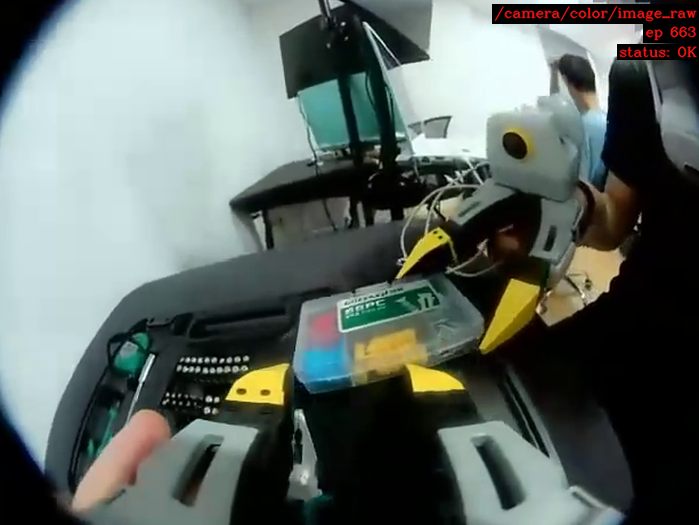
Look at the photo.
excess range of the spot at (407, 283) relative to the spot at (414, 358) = 5.4 centimetres
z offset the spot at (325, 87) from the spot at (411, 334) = 55.5 centimetres
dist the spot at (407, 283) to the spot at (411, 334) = 4.9 centimetres
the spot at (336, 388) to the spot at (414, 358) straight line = 4.6 centimetres
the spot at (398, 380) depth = 12.6 centimetres
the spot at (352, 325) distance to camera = 15.0 centimetres
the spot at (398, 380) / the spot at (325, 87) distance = 89.1 centimetres
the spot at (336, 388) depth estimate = 12.1 centimetres
